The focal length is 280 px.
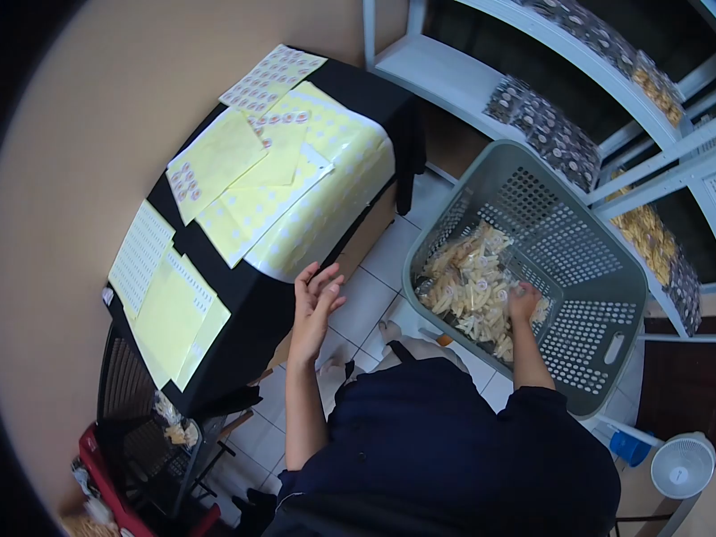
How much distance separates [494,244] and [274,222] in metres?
0.615

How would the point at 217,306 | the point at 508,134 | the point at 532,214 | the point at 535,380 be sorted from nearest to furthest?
the point at 535,380
the point at 217,306
the point at 532,214
the point at 508,134

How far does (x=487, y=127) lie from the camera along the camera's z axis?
0.719m

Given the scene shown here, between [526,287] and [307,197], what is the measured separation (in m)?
0.492

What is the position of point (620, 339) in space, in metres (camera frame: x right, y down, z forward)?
(0.630, 0.170, 0.425)

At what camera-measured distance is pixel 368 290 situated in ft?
4.042

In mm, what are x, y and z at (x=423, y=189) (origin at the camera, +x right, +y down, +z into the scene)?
(292, -362, 1198)

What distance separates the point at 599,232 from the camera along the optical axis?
1.544 ft

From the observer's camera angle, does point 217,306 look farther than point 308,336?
Yes

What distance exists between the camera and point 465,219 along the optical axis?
779 mm

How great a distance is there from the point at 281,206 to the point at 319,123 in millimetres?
174

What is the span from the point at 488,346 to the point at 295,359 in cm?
60.3

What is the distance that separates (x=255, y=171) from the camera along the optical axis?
456mm

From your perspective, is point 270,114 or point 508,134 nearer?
point 270,114

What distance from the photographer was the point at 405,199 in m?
0.960

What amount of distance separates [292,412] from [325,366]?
2.725ft

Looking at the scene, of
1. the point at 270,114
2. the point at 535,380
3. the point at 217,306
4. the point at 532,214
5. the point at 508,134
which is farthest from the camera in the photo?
the point at 508,134

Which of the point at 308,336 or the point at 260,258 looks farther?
the point at 260,258

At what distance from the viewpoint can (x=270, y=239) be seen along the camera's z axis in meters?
0.441

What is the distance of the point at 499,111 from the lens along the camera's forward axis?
2.285 ft

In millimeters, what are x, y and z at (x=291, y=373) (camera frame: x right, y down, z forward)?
(-85, 127, 317)

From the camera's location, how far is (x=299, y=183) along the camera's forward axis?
0.443 metres

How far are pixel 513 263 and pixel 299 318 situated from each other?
2.309 ft
